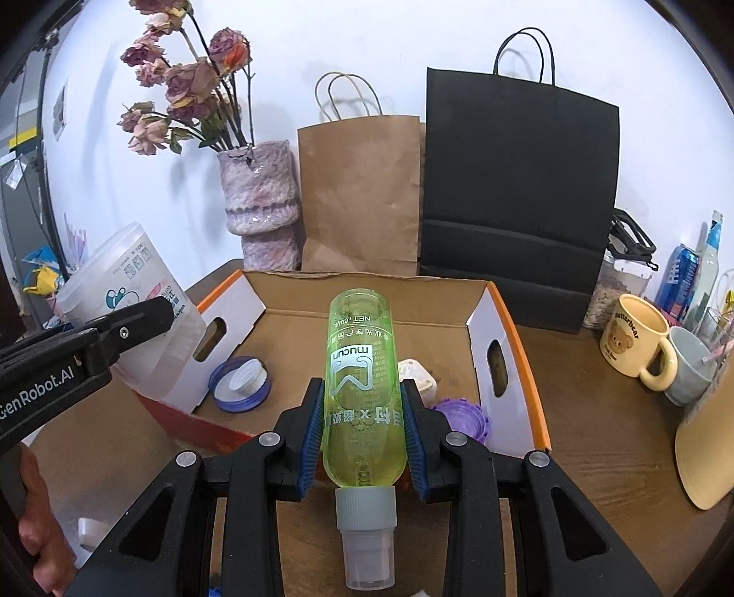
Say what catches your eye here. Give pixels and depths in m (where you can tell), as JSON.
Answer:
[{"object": "blue-rimmed lid", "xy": [241, 379], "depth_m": 0.247}, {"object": "yellow bear mug", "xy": [636, 340]}, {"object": "grey cup", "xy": [693, 365]}, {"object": "green spray bottle", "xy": [360, 381], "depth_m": 0.101}, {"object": "white cap", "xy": [90, 531]}, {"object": "cream thermos", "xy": [709, 446]}]

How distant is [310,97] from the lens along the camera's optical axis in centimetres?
36.8

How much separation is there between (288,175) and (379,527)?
456mm

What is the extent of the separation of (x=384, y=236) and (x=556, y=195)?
24.2cm

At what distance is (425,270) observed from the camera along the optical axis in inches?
14.27

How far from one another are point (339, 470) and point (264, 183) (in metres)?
0.408

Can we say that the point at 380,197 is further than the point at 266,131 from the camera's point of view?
No

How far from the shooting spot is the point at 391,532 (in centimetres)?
7.1

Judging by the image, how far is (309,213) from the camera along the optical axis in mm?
442

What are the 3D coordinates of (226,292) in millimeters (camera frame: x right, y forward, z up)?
(-168, 317, 23)

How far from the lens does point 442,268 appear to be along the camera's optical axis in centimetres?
35.2

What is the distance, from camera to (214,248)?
2.048 feet

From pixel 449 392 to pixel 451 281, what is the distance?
0.416 ft

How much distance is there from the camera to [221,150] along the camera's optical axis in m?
0.364

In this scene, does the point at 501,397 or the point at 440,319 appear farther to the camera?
the point at 440,319

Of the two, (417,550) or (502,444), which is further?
(502,444)

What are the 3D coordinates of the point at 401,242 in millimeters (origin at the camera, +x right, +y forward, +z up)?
(54, 390, 98)

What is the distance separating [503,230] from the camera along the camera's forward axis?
29.9 centimetres
